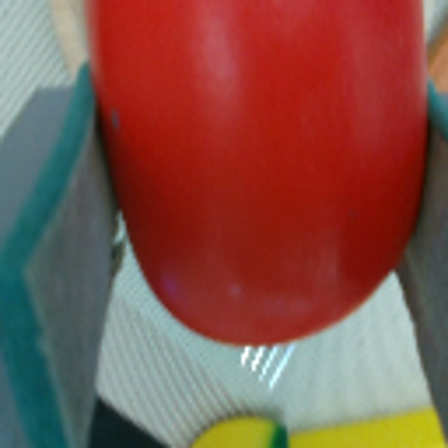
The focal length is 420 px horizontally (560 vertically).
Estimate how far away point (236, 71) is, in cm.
5.5
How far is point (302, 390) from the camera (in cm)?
21.5
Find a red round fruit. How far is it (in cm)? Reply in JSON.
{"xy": [267, 159], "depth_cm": 5.8}
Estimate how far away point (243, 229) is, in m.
0.062
